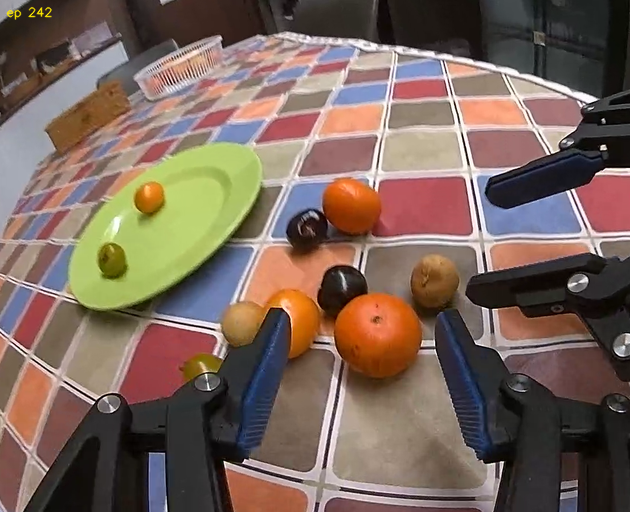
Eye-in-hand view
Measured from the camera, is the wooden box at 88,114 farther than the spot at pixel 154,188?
yes
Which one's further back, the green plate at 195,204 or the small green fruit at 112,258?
green plate
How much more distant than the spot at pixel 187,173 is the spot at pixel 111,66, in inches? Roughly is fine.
44
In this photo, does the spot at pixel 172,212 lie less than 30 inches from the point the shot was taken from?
yes
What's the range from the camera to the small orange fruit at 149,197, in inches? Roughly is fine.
13
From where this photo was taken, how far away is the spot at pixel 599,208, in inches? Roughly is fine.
7
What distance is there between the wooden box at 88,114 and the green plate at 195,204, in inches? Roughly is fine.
29
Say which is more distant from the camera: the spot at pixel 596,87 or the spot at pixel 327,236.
spot at pixel 596,87
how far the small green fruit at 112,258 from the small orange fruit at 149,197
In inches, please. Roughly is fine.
3
